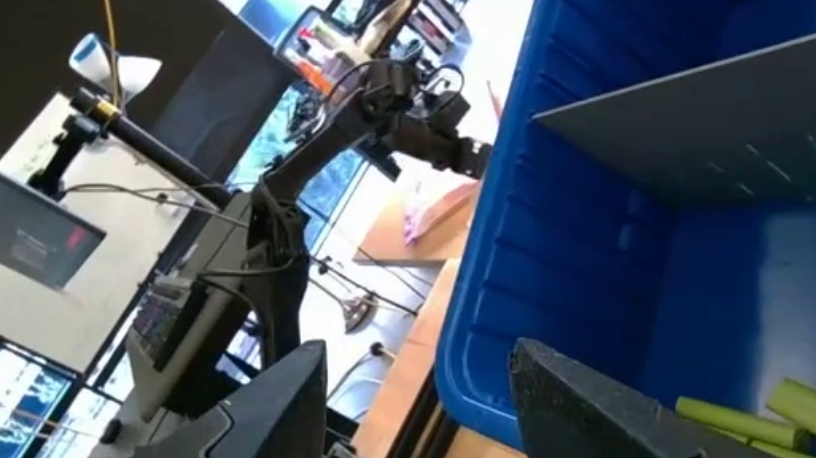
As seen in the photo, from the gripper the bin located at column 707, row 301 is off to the right.
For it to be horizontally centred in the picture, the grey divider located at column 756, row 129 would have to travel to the left.
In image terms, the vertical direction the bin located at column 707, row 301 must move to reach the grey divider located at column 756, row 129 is up.
